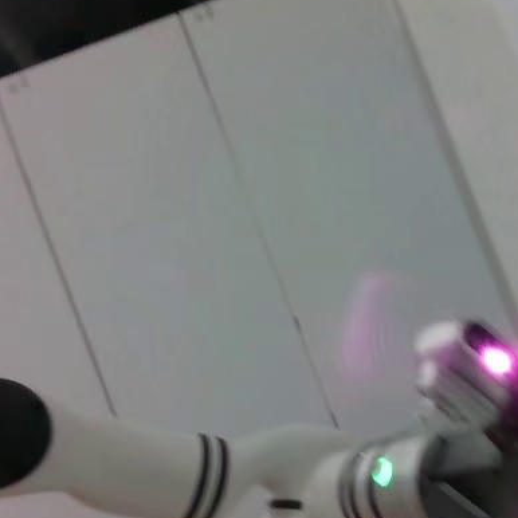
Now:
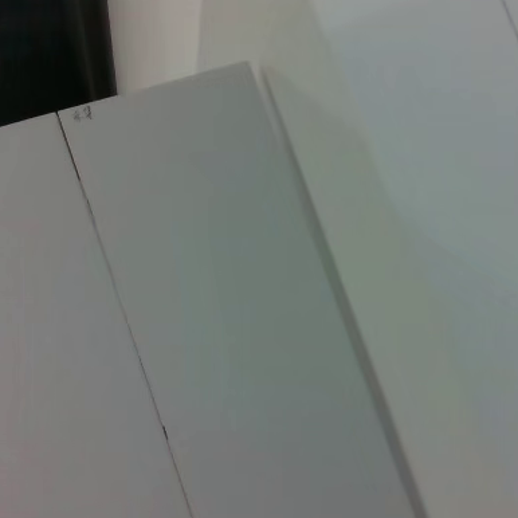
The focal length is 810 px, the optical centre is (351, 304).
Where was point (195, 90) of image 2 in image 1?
out of view
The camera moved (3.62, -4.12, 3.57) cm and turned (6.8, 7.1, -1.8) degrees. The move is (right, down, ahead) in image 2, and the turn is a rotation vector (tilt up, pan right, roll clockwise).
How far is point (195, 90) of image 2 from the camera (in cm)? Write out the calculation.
In image 1: out of view, so can't triangulate
Estimated depth: about 137.6 cm
